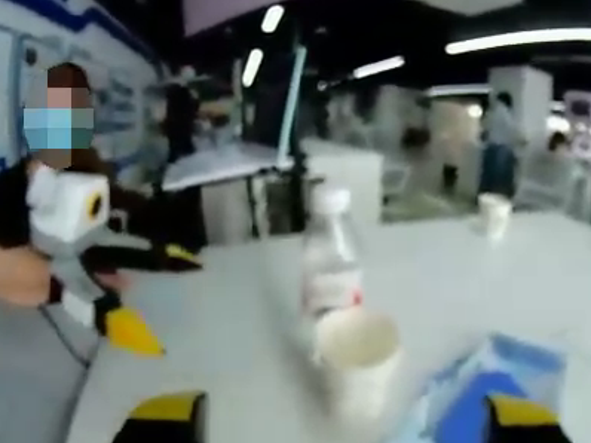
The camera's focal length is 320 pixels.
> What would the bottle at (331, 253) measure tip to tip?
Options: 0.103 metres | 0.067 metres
0.103 metres
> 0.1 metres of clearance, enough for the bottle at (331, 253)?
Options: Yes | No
Yes
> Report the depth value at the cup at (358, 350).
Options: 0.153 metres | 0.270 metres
0.270 metres
